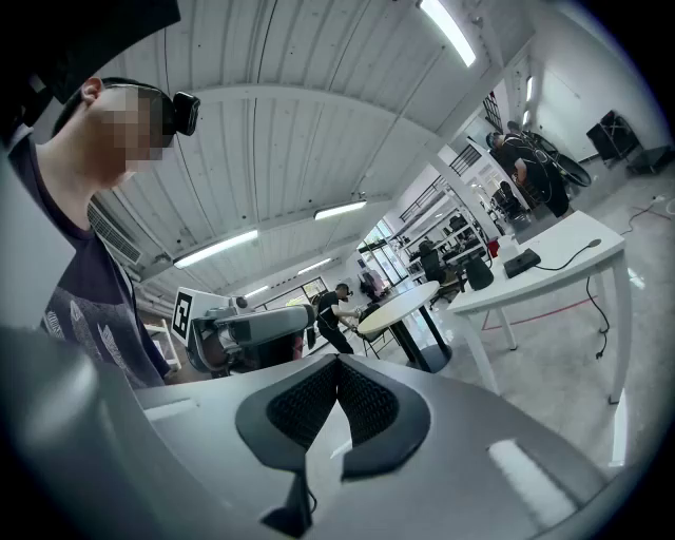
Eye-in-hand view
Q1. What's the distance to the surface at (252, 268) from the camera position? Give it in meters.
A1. 3.63 meters.

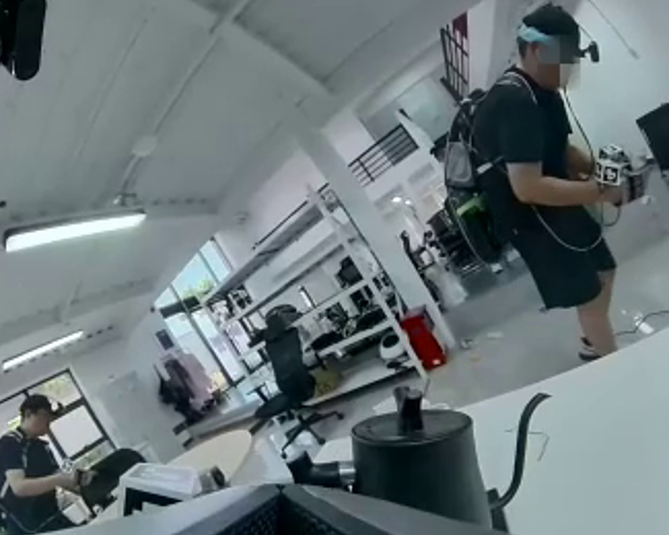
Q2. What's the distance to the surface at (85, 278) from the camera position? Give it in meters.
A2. 3.01 meters.

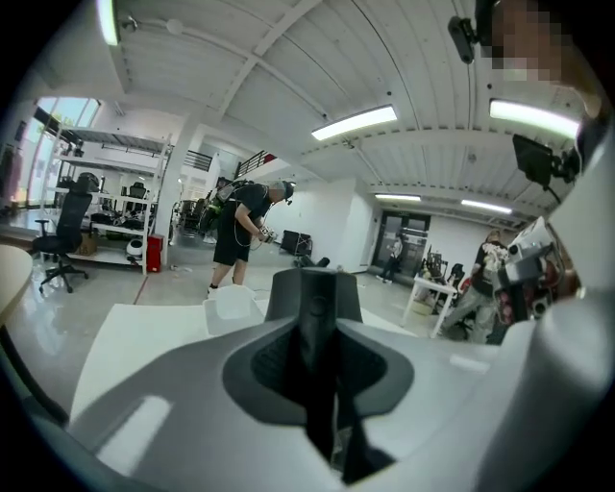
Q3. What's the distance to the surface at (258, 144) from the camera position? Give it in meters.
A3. 2.49 meters.

